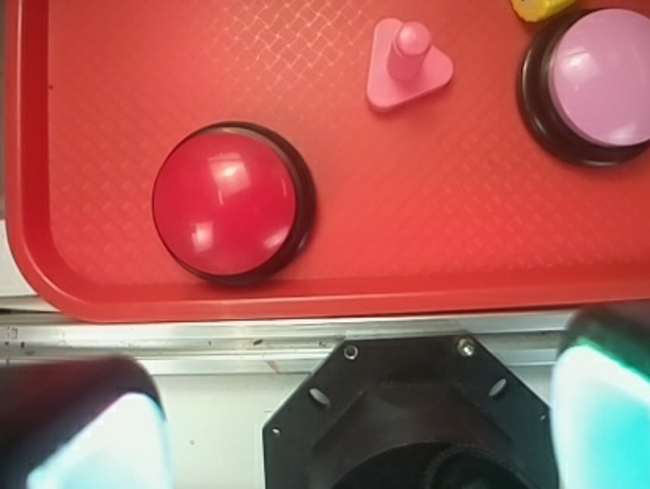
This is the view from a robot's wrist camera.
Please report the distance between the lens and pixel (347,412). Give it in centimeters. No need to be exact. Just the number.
26
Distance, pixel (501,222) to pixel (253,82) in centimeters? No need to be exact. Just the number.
16
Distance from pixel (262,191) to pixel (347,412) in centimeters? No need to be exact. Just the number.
12
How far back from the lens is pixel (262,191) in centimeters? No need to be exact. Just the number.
26
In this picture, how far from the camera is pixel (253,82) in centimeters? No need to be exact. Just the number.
29
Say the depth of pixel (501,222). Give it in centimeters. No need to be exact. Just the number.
28
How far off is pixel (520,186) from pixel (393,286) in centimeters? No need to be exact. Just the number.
9
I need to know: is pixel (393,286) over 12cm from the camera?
Yes.
